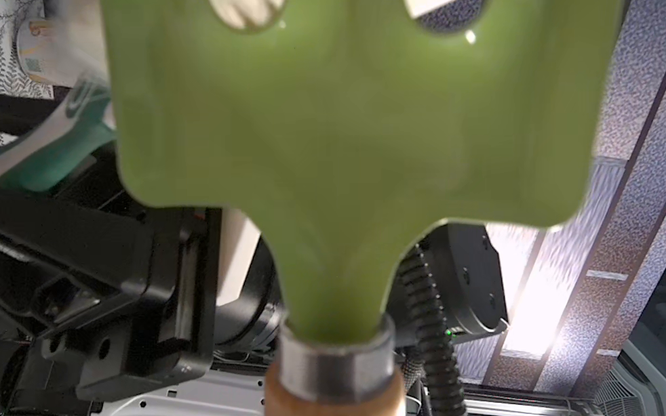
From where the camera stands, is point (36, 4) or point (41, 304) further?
point (36, 4)

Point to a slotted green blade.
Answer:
(357, 97)

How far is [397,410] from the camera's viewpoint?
76mm

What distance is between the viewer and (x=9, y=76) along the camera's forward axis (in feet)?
1.592

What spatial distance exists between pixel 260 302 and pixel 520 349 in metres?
0.750

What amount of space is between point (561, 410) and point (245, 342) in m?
0.858

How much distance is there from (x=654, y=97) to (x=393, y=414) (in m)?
0.745

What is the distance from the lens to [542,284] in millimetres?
762

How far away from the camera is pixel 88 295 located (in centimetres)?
14.6

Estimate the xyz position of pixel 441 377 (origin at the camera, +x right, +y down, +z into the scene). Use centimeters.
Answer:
(2.7, 4.0, 11.2)

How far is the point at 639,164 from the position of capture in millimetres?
687

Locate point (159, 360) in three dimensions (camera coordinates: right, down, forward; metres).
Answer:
(-0.059, 0.049, 0.151)

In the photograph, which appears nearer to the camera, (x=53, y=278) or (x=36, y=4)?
(x=53, y=278)

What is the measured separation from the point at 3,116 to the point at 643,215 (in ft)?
2.688

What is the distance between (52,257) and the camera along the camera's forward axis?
0.131 meters

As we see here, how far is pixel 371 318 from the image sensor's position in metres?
0.075

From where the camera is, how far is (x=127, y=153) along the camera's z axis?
0.229 ft
